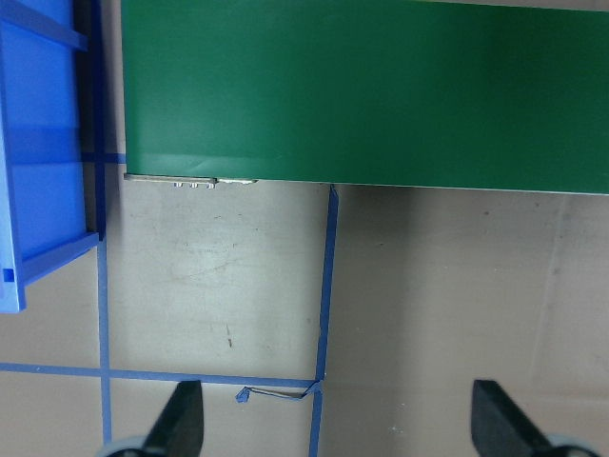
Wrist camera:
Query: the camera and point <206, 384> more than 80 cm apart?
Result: No.
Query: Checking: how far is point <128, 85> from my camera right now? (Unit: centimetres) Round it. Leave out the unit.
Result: 37
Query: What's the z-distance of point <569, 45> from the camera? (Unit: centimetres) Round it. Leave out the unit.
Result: 36
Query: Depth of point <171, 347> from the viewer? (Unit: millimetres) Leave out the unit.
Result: 488
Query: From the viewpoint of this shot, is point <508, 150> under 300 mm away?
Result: No.
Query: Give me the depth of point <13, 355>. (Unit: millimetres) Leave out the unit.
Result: 488
